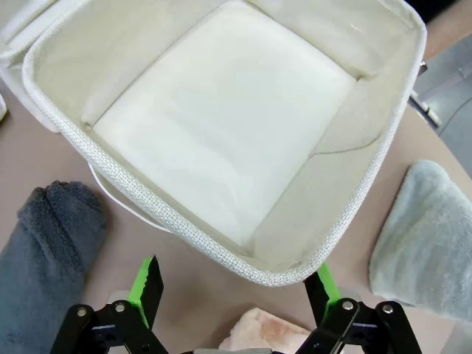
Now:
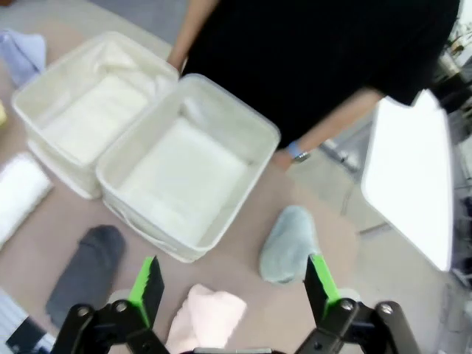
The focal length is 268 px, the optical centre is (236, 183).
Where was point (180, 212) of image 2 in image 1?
[230, 159]
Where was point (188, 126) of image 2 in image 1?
[248, 12]
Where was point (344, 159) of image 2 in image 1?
[429, 112]
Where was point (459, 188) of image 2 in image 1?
out of view
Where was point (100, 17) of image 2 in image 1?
out of view
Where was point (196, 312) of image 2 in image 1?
out of view
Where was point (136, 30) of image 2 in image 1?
out of view
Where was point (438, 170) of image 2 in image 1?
out of view
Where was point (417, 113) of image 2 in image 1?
out of view
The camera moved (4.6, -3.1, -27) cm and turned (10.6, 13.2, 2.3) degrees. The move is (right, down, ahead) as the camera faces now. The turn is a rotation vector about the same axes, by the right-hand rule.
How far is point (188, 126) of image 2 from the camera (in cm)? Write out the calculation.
In image 1: (248, 12)
Lens distortion: too large to triangulate
Depth by eye ≈ 59.7 cm
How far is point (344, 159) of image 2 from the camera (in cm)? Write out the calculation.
In image 1: (429, 112)
Lens distortion: too large to triangulate
Depth by eye ≈ 200.1 cm
